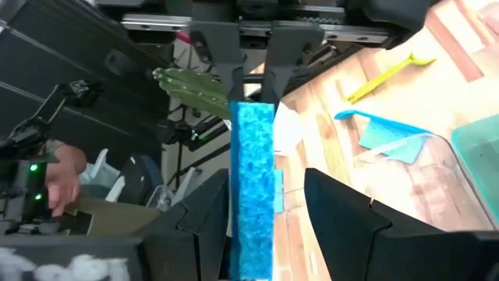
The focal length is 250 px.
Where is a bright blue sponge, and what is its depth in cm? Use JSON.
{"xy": [252, 135], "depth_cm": 9.0}
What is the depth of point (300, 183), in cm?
59.4
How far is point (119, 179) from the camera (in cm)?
188.2
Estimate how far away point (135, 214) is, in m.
0.883
